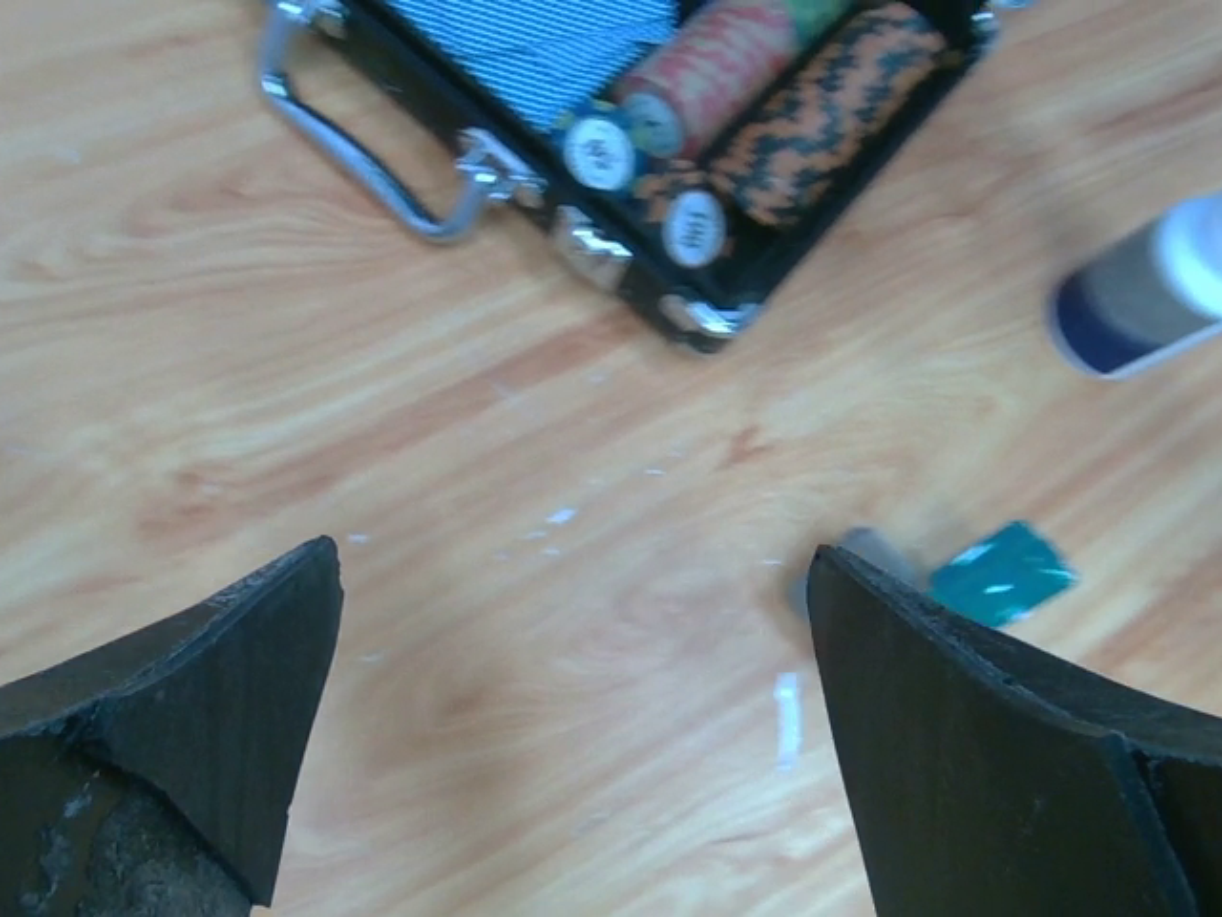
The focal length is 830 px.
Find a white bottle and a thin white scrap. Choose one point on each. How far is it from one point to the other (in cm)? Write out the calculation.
White bottle: at (1205, 268), depth: about 28.9 cm
Thin white scrap: at (789, 707), depth: about 28.9 cm
Difference across the image: about 21.4 cm
Depth difference = 28.9 - 28.9 = 0.0 cm
Distance = sqrt(difference across the image^2 + depth difference^2) = sqrt(21.4^2 + 0.0^2) = 21.4 cm
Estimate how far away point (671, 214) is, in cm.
29.7
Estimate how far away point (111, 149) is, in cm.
29.7
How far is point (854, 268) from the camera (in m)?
0.34
